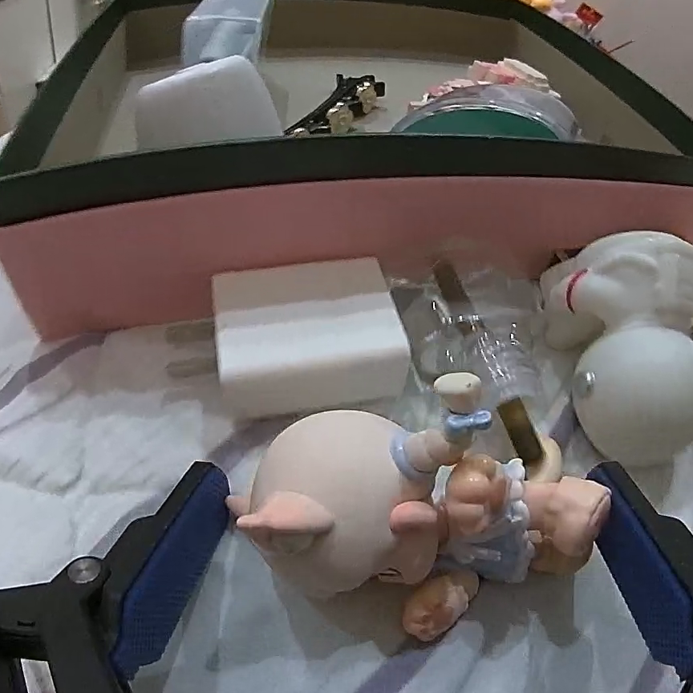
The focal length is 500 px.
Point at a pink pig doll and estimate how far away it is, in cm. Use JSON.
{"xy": [407, 519], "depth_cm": 8.6}
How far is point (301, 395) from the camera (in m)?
0.124
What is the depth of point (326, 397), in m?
0.128
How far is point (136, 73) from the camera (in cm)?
24.0
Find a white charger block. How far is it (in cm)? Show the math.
Pixel: (306, 341)
Edge pixels: (216, 349), (403, 326)
Size in the image = sqrt((403 - 216)**2 + (349 - 326)**2) = 188 px
True size ~ 4.9 cm
Depth = focal length * true size / size in the image = 500 * 4.9 / 188 = 13.0 cm
